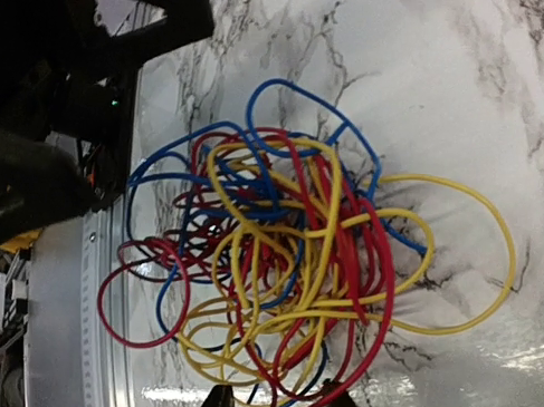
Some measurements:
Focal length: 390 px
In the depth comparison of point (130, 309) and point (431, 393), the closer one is point (431, 393).
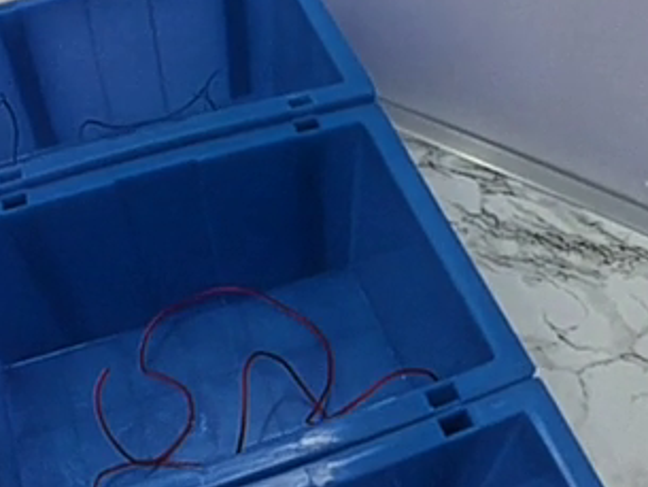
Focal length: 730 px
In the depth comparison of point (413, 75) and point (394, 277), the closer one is point (394, 277).
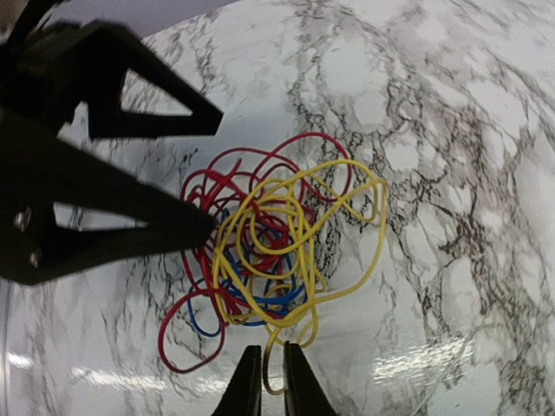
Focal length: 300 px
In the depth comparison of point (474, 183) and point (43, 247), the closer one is point (43, 247).
